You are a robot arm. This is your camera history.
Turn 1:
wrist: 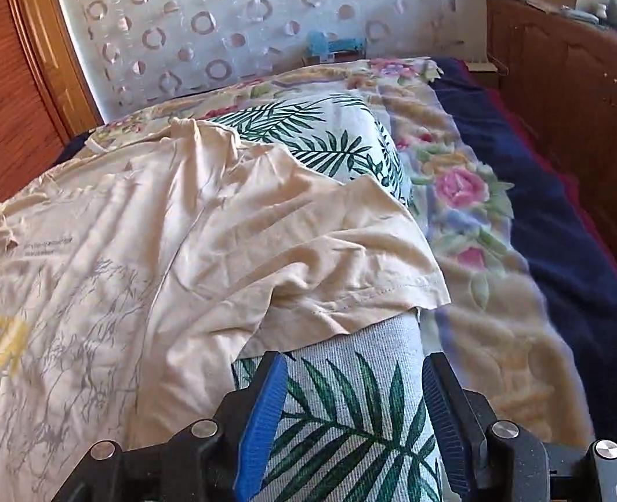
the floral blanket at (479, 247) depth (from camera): 0.49 metres
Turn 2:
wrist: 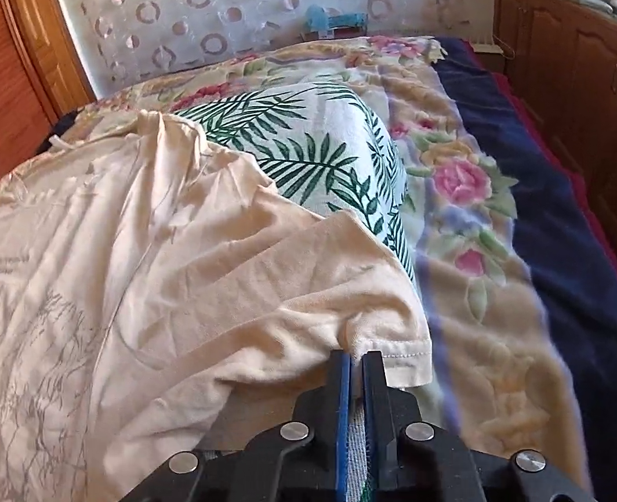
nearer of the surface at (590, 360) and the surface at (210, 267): The surface at (210, 267)
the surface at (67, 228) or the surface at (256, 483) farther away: The surface at (67, 228)
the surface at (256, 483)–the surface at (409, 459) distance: 0.03 metres
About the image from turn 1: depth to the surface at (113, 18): 1.53 metres
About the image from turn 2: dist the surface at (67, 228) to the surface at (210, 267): 0.15 metres
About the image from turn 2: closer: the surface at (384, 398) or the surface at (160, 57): The surface at (384, 398)
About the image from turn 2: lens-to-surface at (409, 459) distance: 0.07 metres
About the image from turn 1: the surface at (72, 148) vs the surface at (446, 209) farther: The surface at (72, 148)
